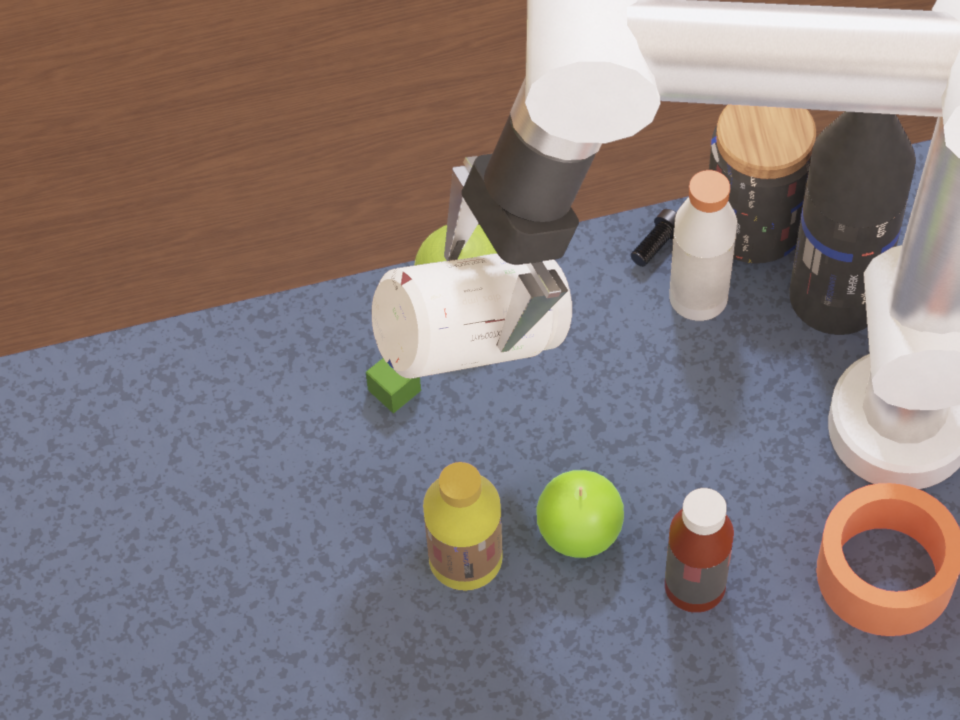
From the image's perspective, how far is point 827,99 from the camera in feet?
4.516

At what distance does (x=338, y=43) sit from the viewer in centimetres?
292.1

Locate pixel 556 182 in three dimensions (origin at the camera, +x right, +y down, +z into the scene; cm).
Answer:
(5.0, -11.7, 147.9)

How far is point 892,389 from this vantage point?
160.4 centimetres

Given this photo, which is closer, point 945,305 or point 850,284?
point 945,305

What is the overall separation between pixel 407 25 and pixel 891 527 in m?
1.418

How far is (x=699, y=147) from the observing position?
110.93 inches

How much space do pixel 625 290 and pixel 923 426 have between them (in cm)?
27.8

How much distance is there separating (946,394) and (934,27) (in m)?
0.347

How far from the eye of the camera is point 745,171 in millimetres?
1727

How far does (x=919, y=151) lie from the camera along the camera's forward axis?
1.883 m

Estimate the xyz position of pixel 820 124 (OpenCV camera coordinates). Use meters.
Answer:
(0.430, -0.297, 2.831)

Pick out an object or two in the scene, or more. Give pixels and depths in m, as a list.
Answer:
- bolt [655, 238]: 1.821 m

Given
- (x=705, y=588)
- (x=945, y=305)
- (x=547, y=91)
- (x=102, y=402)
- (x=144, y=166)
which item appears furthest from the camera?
(x=144, y=166)

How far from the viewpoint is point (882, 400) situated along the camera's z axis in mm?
1666

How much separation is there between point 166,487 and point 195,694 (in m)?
0.176

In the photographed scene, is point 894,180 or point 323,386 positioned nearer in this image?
point 894,180

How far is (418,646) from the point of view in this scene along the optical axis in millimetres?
1660
